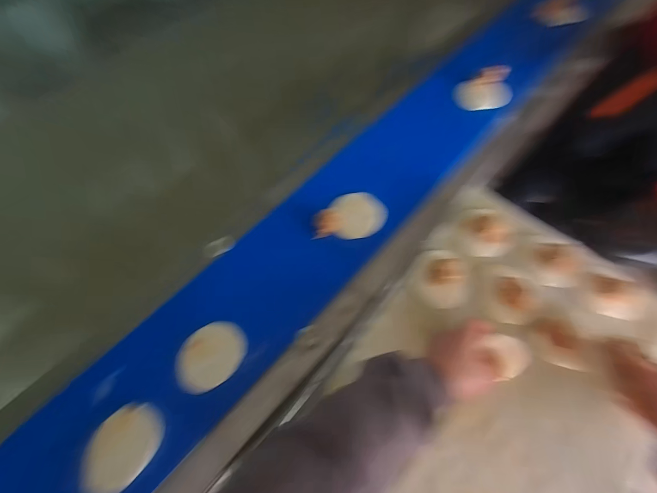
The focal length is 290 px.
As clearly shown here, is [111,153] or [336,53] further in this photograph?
[111,153]

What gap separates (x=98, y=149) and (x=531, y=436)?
166.7cm

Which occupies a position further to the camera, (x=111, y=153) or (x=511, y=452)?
(x=111, y=153)

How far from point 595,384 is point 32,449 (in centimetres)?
79.8

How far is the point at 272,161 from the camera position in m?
1.028

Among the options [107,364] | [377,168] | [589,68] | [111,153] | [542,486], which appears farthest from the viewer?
[111,153]

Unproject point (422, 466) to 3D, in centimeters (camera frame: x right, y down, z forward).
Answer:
(12.8, 29.9, 39.6)

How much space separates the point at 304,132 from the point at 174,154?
84.2 cm

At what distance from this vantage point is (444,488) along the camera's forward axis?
387 mm

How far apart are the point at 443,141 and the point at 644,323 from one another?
500mm

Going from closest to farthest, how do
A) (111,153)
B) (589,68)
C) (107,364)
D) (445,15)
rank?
(107,364), (589,68), (111,153), (445,15)

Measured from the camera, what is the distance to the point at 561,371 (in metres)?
0.424

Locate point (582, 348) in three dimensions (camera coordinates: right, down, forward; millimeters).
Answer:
(375, 149, 429)

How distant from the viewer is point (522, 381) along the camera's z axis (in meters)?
0.425

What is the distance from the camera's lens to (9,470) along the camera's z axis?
395mm

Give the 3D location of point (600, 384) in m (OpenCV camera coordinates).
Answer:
(0.386, 0.195, 0.413)

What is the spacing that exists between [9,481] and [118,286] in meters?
1.179

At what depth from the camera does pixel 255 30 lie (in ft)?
3.021

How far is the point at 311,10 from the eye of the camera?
0.937 meters

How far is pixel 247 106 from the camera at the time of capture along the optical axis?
0.962 metres

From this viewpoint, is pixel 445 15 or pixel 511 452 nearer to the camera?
pixel 511 452

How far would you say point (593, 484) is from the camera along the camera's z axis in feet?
1.244

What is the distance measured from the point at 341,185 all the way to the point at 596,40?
80.1 cm
